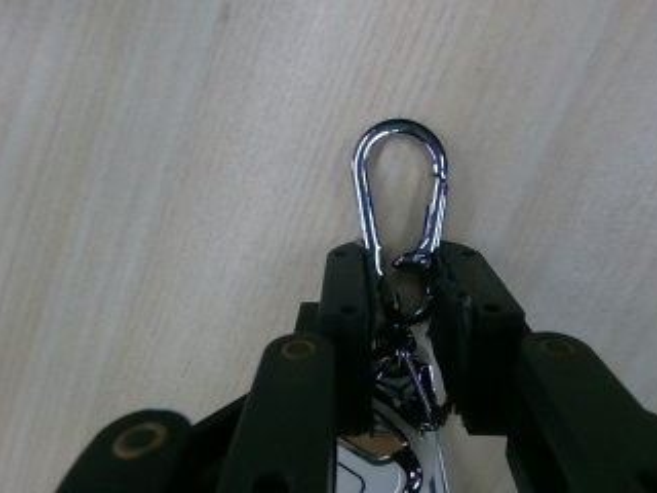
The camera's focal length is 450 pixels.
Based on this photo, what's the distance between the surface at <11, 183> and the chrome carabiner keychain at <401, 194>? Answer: about 10.1 centimeters
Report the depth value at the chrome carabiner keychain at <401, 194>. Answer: about 10.6 centimeters
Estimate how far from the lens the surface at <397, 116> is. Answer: about 10.4 centimeters
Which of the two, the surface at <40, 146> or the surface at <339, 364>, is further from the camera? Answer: the surface at <40, 146>
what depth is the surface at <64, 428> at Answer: about 13.5 centimeters
